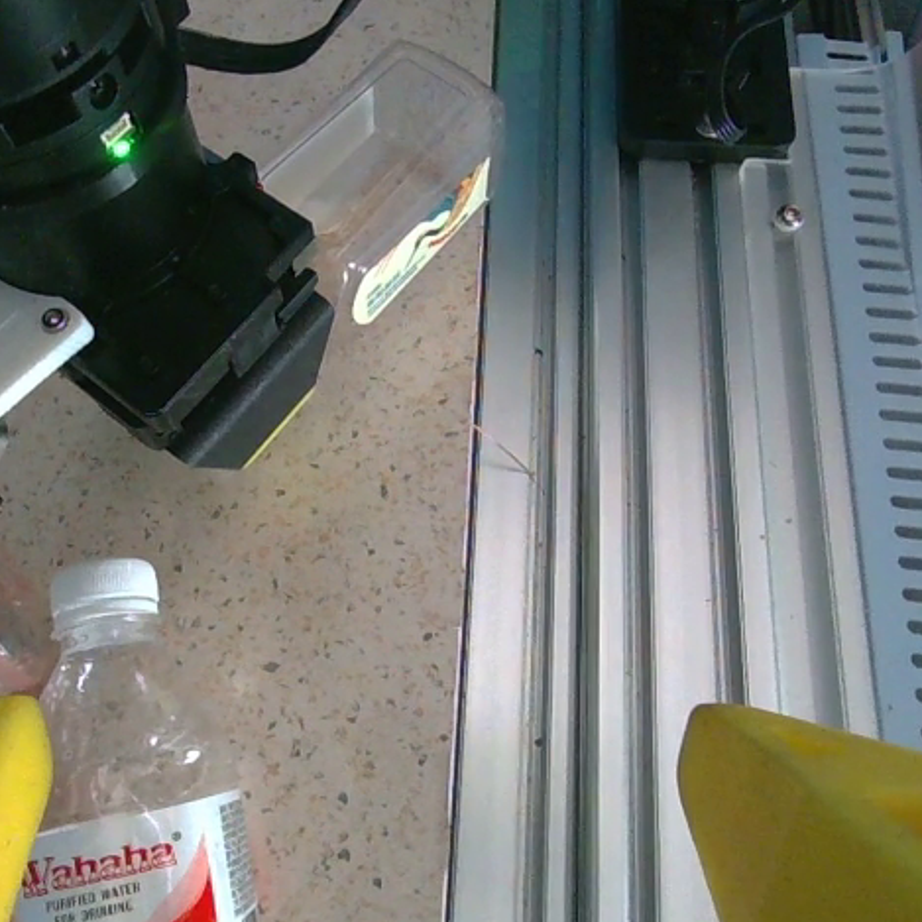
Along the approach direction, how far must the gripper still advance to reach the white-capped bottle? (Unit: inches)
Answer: 2.1
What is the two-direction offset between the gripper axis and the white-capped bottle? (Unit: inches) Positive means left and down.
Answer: [2.1, 3.8]
